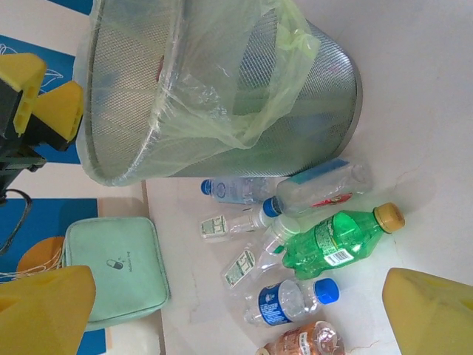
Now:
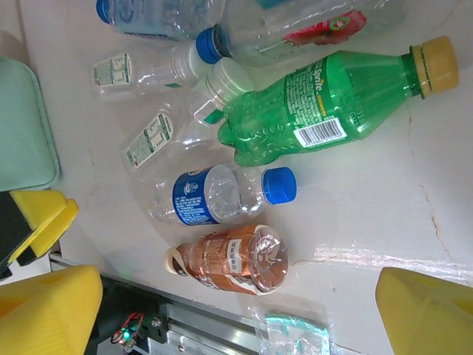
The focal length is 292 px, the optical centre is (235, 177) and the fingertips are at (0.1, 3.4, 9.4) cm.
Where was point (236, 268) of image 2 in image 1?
[307, 353]
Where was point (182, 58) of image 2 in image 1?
[255, 215]
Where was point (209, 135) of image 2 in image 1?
[277, 261]
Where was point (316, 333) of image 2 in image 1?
out of view
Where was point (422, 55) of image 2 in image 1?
[378, 213]
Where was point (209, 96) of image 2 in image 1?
[274, 237]
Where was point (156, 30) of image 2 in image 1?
[238, 201]
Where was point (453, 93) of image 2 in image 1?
[406, 228]
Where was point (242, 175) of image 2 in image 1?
[301, 286]
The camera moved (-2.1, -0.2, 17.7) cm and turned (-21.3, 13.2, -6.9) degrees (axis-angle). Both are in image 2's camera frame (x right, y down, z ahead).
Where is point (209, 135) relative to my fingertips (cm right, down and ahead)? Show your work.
In image 1: (277, 261)
Lens distortion: small, but the point shifts too little to triangulate reliably
Depth ~ 28.7 cm
Right of the camera = (x - centre x) * depth / focal length = (209 - 235) * 28.7 / 292 = -2.6 cm
Down from the camera = (y - centre y) * depth / focal length = (135 - 177) * 28.7 / 292 = -4.1 cm
From the fingertips = (right, down, depth) - fingertips = (-2.6, -4.1, 28.7) - (0.1, 3.4, 9.4) = (-2.7, -7.5, 19.3) cm
Would the fingertips close on that exact spot? no
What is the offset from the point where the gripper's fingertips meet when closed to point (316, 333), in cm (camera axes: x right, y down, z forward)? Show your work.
In image 1: out of view, so can't triangulate
Depth ~ 26.1 cm
Right of the camera ~ 7.4 cm
Down from the camera ~ 14.2 cm
From the fingertips = (right, down, depth) - fingertips = (7.4, 14.2, 26.1) - (0.1, 3.4, 9.4) = (7.3, 10.8, 16.7) cm
Would the fingertips close on that exact spot? no
